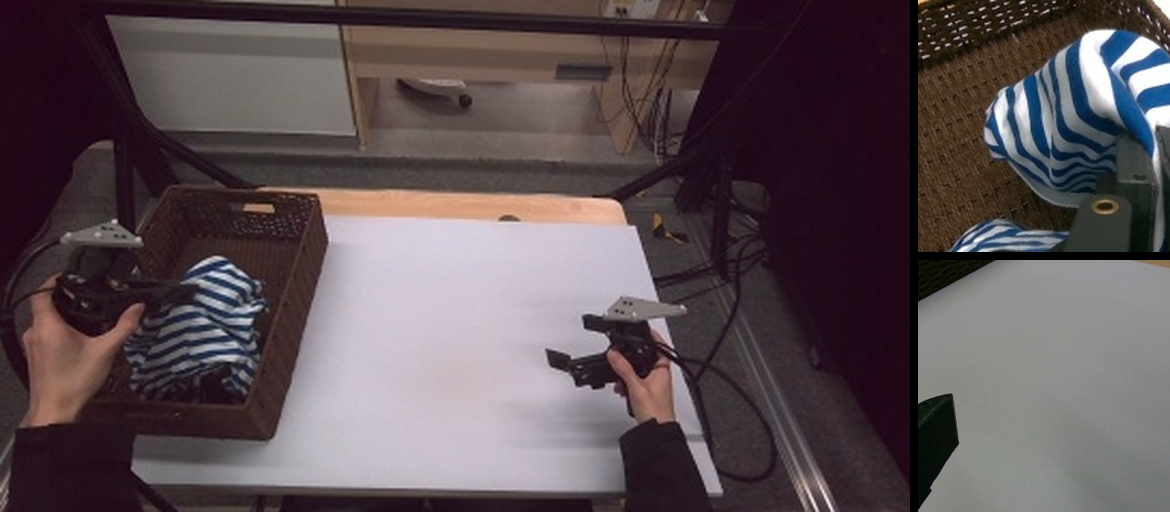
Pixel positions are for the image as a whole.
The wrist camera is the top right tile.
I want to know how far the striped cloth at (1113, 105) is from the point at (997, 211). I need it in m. Looks like 0.213m.
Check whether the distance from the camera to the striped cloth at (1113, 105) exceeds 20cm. No
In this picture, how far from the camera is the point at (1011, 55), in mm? Around 363mm.
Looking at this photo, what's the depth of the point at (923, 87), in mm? It's roughly 359mm from the lens.
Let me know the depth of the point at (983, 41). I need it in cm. 37.4cm, roughly.
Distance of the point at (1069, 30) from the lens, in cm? Around 36.7cm.
